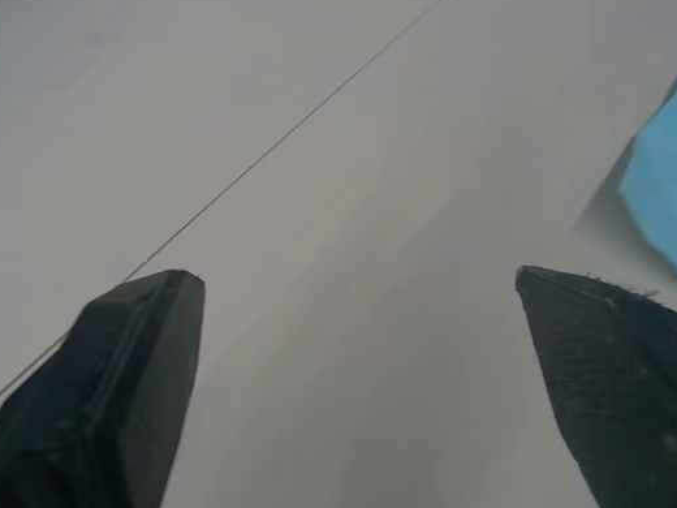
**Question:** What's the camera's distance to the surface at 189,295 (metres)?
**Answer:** Around 0.088m

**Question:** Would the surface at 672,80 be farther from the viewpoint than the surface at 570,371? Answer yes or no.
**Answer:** Yes

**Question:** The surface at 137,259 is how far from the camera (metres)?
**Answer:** Around 0.235m

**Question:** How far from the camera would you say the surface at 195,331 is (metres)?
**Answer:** Around 0.095m

